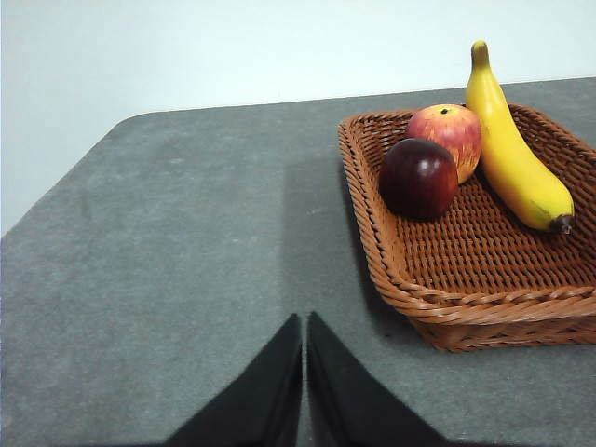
required jaw opening for the dark maroon fruit @ (419, 169) ... 6.1 cm
distance between the yellow banana @ (528, 188) and the red apple @ (450, 125) ... 8.6 cm
